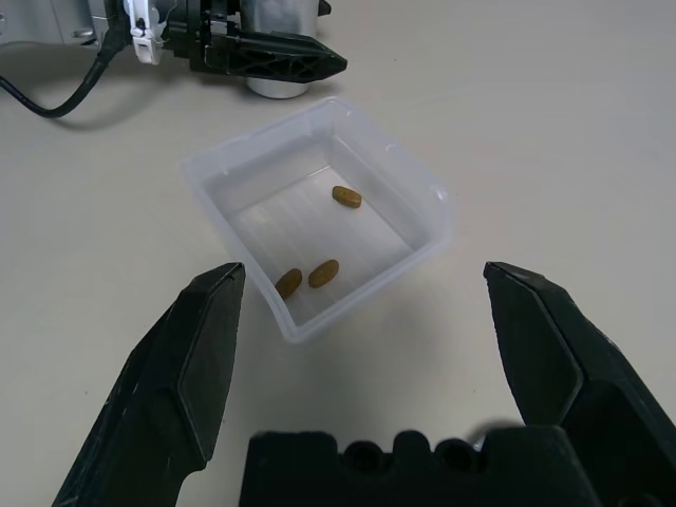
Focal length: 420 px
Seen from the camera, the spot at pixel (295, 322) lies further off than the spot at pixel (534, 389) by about 92 mm.
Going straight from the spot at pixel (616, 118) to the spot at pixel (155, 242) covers 281 mm.
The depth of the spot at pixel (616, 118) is 259 mm.
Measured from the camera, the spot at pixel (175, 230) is 214 mm away.
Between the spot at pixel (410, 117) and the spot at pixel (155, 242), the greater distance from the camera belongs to the spot at pixel (410, 117).
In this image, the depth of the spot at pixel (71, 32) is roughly 233 mm.
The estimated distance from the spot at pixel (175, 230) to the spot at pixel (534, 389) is 179 mm.
